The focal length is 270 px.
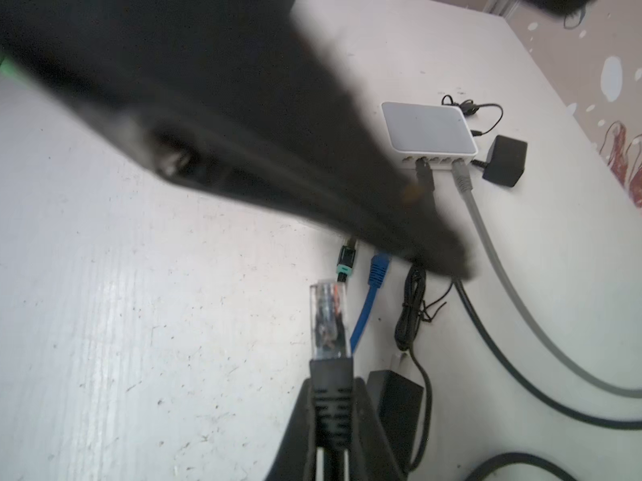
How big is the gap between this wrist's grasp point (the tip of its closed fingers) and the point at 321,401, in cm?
1.7

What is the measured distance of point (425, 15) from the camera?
446 millimetres

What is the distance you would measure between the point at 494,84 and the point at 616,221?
24.4 centimetres

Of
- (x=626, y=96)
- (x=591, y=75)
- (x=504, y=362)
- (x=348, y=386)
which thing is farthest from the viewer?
(x=591, y=75)

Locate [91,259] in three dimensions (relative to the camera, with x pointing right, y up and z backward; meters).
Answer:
(-0.153, -0.012, -0.188)

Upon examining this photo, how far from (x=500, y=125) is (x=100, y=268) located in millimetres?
461

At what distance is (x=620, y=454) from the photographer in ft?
0.678

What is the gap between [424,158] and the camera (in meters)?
0.272

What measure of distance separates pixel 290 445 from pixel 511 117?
1.544ft

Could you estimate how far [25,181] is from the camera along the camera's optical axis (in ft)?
0.655

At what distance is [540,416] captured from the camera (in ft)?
0.677

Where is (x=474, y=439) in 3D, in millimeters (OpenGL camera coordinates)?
(110, -134, -190)

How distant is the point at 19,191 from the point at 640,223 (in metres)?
0.648

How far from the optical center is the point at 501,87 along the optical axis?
40.3 centimetres

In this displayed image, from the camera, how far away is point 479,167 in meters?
0.312

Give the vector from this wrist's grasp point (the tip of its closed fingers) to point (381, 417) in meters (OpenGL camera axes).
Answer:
(0.031, -0.044, -0.057)

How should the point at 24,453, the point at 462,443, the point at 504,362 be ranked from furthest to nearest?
1. the point at 504,362
2. the point at 462,443
3. the point at 24,453

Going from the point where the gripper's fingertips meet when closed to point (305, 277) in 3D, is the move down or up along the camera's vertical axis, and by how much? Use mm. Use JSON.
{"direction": "up", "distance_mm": 22}

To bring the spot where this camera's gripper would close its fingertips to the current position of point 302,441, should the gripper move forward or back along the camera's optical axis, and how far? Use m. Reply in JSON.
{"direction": "back", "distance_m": 0.027}

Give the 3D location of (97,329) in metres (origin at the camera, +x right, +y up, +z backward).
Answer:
(-0.136, -0.051, -0.173)

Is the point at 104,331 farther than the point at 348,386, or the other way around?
the point at 104,331

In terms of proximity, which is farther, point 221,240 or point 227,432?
point 221,240

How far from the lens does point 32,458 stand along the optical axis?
0.475 ft

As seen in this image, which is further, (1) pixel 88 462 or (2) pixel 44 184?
(2) pixel 44 184

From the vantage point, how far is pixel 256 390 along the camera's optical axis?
17.6 centimetres

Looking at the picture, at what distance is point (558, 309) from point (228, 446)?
303mm
